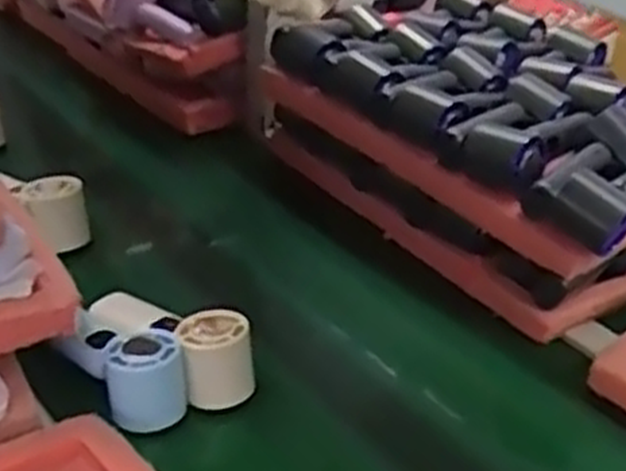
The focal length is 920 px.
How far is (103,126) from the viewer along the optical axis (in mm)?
1468

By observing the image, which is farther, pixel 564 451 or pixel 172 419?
pixel 564 451

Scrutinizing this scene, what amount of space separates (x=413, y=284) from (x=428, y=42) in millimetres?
279

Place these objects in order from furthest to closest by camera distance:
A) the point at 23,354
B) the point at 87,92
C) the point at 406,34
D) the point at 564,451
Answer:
the point at 87,92
the point at 406,34
the point at 564,451
the point at 23,354

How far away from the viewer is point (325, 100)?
97.9 cm

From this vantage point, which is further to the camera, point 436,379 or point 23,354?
point 436,379

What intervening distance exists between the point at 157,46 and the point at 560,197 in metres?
0.57

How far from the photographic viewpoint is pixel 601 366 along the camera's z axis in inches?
28.51

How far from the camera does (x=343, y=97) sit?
0.96m

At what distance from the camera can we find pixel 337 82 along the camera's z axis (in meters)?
0.96

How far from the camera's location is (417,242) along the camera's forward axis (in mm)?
913

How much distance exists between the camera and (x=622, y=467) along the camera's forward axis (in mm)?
747

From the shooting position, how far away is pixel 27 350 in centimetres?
63.2

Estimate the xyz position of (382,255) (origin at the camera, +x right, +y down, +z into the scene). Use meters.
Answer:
(0.074, 0.022, 0.982)

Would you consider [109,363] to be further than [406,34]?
No

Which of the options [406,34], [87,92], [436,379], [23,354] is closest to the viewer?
[23,354]

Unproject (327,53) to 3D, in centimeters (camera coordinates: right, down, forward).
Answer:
(1.5, -19.2, 97.7)

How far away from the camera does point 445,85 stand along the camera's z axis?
3.039 ft

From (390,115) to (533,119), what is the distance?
0.451 feet

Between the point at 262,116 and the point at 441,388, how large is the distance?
0.41 m

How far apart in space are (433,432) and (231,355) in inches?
12.11

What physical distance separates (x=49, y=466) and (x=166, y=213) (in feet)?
3.29

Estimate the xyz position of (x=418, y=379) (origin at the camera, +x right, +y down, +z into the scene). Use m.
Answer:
(0.110, 0.151, 0.952)
